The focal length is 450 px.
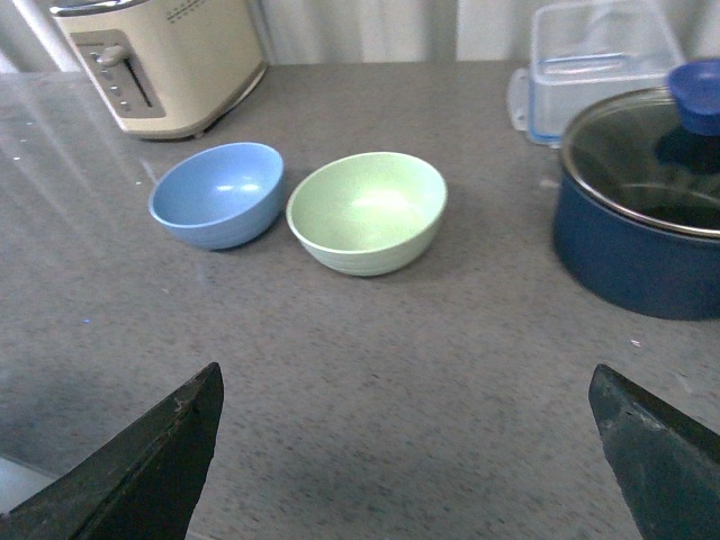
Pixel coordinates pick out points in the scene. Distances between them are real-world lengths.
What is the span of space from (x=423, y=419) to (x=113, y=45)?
0.53 m

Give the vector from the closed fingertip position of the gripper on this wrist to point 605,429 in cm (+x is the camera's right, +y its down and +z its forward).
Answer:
(4.4, 1.0, -0.6)

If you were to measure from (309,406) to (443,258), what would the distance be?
16.7cm

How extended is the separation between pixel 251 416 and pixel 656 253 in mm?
285

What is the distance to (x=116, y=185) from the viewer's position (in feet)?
1.86

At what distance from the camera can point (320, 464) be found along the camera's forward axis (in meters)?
0.28

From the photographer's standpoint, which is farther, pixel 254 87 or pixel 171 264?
pixel 254 87

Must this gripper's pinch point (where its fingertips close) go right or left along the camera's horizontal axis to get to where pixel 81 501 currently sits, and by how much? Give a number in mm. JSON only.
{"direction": "left", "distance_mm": 46}

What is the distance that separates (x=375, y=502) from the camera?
0.26 meters

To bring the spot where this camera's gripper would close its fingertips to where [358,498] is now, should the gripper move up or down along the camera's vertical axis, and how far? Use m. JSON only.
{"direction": "down", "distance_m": 0.110}

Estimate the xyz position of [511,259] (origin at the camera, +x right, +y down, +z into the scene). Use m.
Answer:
(0.124, -0.013, 0.369)

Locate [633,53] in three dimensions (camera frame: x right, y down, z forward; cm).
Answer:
(33.2, -27.0, 53.9)

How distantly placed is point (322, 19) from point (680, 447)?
749mm

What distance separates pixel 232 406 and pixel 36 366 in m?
0.20

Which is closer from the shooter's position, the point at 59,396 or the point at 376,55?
the point at 59,396

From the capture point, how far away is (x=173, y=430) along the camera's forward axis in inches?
3.05

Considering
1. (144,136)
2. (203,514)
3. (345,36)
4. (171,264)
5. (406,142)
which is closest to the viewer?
(203,514)

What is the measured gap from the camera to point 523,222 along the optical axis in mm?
397

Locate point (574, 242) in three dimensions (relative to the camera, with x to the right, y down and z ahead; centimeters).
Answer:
(15.8, -2.5, 33.0)

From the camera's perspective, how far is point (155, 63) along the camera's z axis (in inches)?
20.68

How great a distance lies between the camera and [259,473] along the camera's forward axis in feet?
0.94

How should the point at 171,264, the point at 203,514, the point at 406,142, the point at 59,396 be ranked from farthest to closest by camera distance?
the point at 406,142 → the point at 171,264 → the point at 59,396 → the point at 203,514

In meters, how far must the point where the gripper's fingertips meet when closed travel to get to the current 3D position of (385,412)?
0.21

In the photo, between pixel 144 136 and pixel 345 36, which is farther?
pixel 345 36

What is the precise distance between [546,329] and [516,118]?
291 mm

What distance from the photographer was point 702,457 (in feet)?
0.23

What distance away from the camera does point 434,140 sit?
0.51 m
